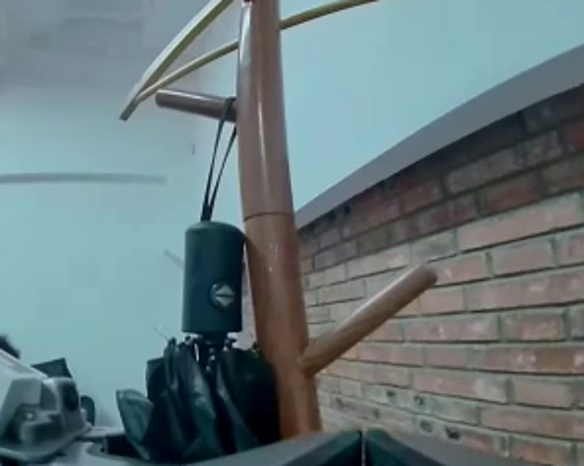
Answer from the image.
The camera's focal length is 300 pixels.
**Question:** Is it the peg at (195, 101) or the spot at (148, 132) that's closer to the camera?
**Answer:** It's the peg at (195, 101).

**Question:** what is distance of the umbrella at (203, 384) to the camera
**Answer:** The camera is 14.2 centimeters from the umbrella at (203, 384).

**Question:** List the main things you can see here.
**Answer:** Wooden stand with pegs, umbrella, brick wall, pale wall, grey and black items

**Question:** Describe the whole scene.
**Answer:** A dark folded umbrella hangs by its strap from a peg on a brown wooden stand. Behind it are a pale wall and a section of reddish brick. Some grey and black items are partly visible at the lower left.

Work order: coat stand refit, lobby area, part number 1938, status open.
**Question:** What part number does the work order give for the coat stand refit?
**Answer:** Part number 1938

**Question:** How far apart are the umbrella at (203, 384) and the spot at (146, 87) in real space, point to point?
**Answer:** Best guess: 35.0 centimeters.

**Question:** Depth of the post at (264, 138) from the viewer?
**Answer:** It's 19.3 centimeters away.

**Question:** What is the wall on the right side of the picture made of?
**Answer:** It is made of reddish bricks, with a plain pale area above them.

